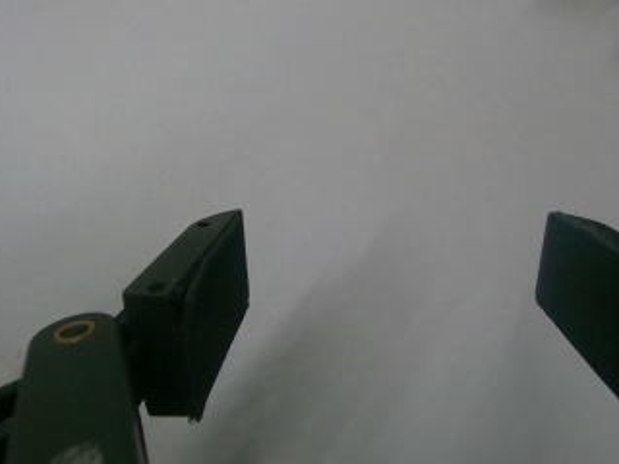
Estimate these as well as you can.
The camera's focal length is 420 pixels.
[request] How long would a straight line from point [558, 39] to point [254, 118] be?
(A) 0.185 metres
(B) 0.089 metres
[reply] A
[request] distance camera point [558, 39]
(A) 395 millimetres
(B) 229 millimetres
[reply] B
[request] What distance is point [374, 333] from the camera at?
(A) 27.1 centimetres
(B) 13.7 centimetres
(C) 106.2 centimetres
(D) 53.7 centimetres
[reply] B
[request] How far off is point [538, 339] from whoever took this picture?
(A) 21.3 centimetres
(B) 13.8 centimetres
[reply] B
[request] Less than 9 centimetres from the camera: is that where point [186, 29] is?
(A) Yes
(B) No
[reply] B
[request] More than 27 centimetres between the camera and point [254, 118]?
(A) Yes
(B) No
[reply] B
